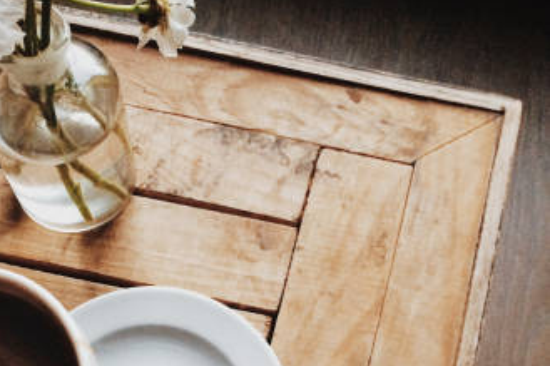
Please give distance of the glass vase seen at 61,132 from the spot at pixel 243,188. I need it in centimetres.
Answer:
11.8
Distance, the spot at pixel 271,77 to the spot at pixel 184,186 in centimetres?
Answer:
7.6
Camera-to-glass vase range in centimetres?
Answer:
50.7
